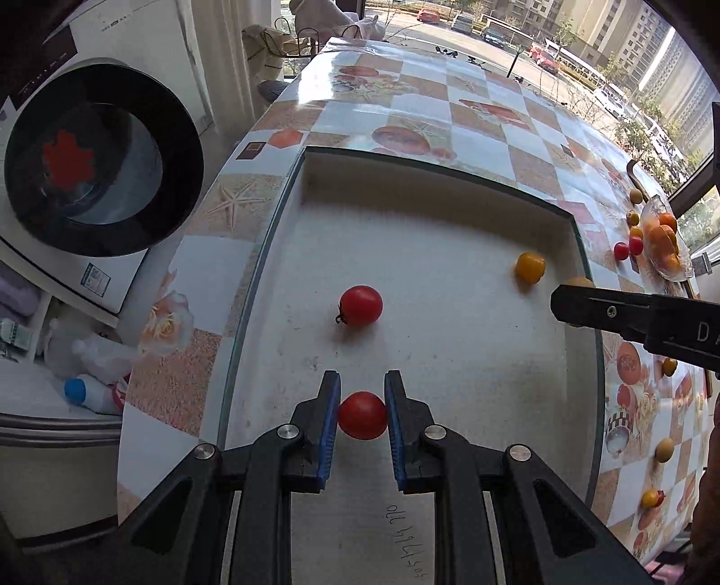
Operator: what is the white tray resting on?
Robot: The tray is on a table covered with a checkered, seashell-and-flower patterned cloth.
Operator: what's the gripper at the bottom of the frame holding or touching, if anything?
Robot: It has a round red tomato between its two fingertips.
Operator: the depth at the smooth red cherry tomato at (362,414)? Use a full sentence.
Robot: In this image, the depth of the smooth red cherry tomato at (362,414) is roughly 10.9 centimetres.
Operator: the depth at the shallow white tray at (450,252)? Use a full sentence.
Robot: The camera sees the shallow white tray at (450,252) at a depth of 17.5 centimetres.
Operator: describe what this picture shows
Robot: A black two-finger gripper works over a shallow white tray with small red and yellow-orange tomatoes, on a table with a patterned checkered cover near a window, with a front-loading washing machine off to the left.
